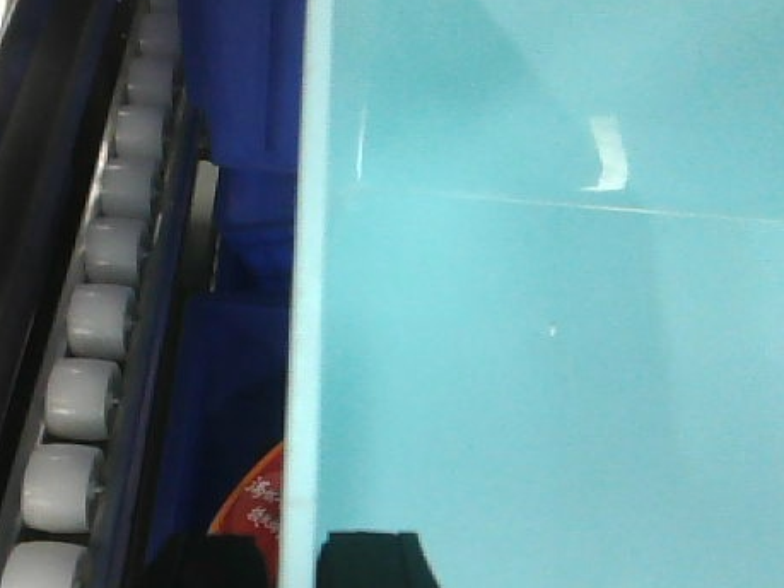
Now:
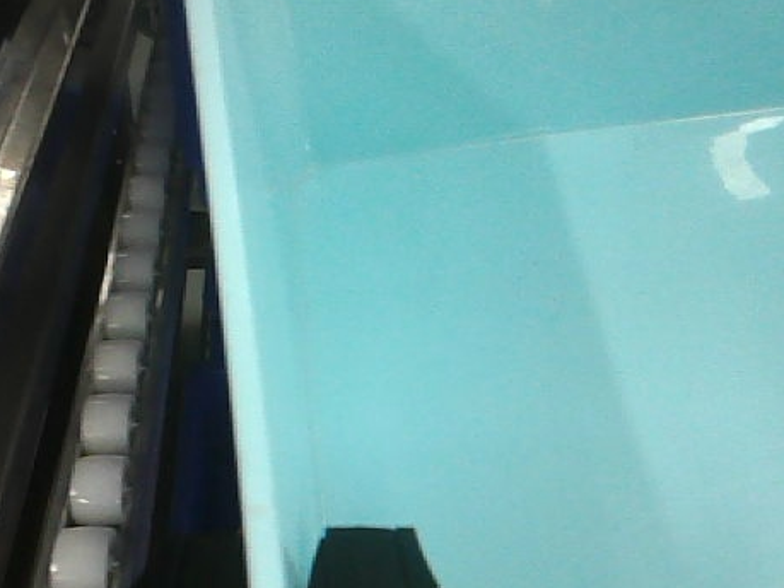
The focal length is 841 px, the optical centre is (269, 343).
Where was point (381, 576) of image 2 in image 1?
on the gripper
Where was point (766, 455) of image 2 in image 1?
out of view
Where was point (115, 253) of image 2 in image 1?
[99, 162]
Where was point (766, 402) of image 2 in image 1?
out of view
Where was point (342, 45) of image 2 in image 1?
out of view
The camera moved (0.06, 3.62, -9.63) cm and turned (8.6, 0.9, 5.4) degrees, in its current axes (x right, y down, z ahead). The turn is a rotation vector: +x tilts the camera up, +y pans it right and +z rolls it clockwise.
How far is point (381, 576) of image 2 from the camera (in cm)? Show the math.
Match in image 1: it moves with the camera, so can't triangulate
Depth ≈ 9.8 cm
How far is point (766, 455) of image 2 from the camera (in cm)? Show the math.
Match in image 1: out of view, so can't triangulate
Depth ≈ 20.1 cm
